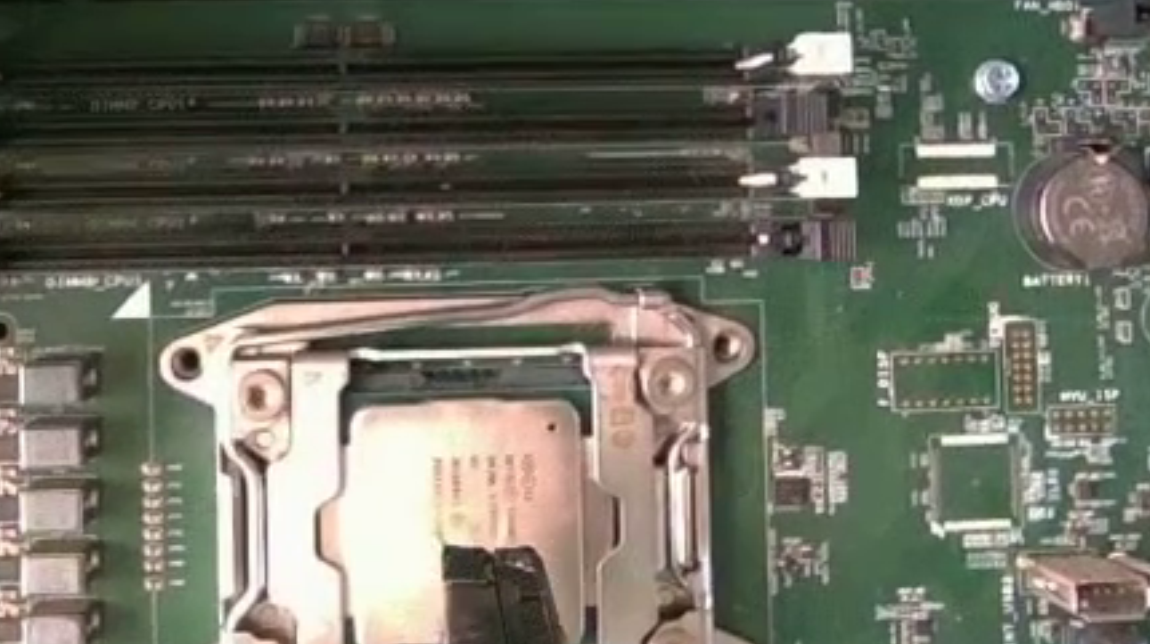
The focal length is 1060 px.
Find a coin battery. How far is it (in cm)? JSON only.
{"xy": [1079, 204], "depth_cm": 18.6}
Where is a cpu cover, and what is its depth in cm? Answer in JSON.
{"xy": [276, 506], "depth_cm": 17.5}
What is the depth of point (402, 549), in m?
0.17
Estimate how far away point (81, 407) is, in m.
0.18
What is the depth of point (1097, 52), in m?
0.20
